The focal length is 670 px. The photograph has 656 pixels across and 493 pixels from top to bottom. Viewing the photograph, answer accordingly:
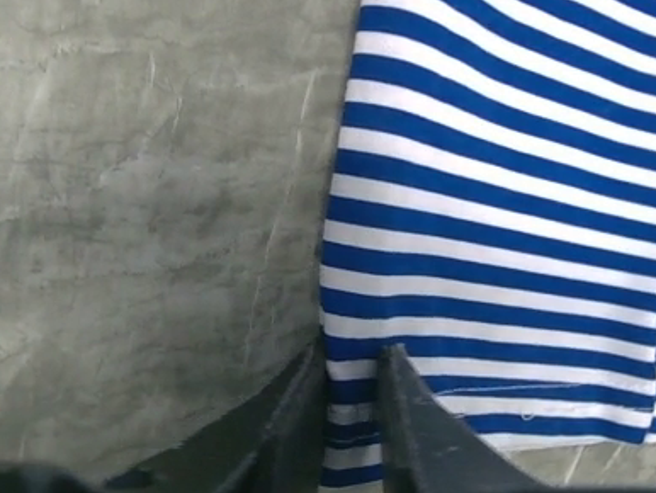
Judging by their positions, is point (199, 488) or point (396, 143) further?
point (396, 143)

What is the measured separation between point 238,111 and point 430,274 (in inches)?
2.27

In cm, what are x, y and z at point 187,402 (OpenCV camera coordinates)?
(-2.9, 3.3, 14.1)

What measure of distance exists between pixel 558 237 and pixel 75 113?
0.118 metres

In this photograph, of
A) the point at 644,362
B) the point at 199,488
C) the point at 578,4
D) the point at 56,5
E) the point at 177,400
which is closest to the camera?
the point at 199,488

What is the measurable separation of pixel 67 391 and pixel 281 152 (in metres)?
0.064

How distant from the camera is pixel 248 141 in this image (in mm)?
138

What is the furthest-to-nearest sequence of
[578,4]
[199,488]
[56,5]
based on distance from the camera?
[578,4]
[56,5]
[199,488]

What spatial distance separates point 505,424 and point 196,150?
10.7 cm

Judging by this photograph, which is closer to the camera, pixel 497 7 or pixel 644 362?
pixel 497 7

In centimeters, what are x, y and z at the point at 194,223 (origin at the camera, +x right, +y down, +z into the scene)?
(-2.6, -0.4, 13.6)

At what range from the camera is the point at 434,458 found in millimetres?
82

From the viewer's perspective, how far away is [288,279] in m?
0.147

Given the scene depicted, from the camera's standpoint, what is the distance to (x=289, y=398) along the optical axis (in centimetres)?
11.8

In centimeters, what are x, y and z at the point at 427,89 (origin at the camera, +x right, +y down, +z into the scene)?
(2.2, -3.4, 14.6)

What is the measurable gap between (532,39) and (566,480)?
13.0 cm

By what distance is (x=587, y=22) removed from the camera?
0.163 m

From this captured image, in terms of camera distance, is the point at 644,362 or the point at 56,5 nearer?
the point at 56,5

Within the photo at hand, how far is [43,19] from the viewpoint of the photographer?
0.391 feet

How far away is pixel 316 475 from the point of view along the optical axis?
149 millimetres

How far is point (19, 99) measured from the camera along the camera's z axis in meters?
0.120

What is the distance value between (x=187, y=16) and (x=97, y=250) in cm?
4.7

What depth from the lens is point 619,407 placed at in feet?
0.615
